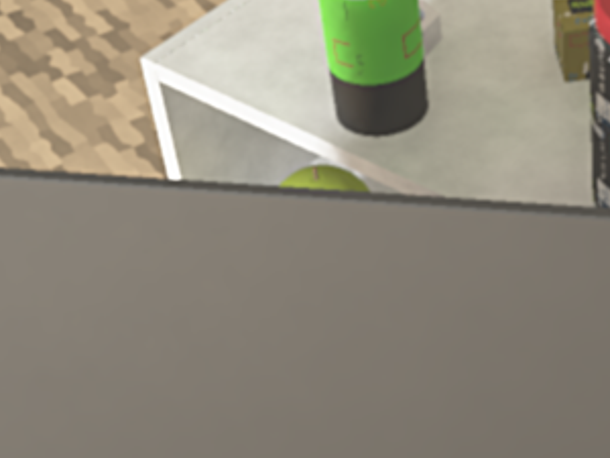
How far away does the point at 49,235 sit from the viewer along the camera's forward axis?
30.39 inches

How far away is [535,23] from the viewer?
110.8cm

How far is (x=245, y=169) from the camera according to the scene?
1240 mm

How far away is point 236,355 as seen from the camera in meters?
0.793

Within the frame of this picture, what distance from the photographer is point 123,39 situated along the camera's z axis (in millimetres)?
1805

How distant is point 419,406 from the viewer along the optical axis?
78.3cm
